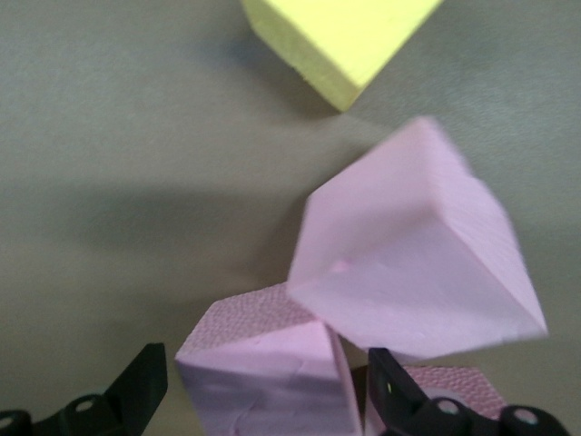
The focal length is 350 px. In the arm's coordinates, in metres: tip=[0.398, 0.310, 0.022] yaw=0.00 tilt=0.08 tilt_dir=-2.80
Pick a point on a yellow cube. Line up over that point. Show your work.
Yellow cube: pixel (336, 36)
Spot straight below the gripper: (269, 347)
Offset right in the picture ~ 0.029 m
Offset up in the picture ~ 0.123 m
Picture right, in the arm's axes = (cos(yaw), sin(yaw)) = (cos(0.00), sin(0.00)) = (1.000, 0.000)
Picture up, in the arm's axes = (-sin(yaw), cos(yaw)) = (0.000, 1.000)
Move = offset right * picture right + offset up * picture up = 0.029 * (1.000, 0.000) + 0.123 * (0.000, 1.000) = (0.029, 0.123) m
Target = tip + move = (0.398, 0.310) + (0.029, 0.123) = (0.427, 0.433) m
Distance to move = sqrt(0.029**2 + 0.123**2) = 0.126 m
Already lined up (within 0.02 m)? 0.126 >= 0.02, so no
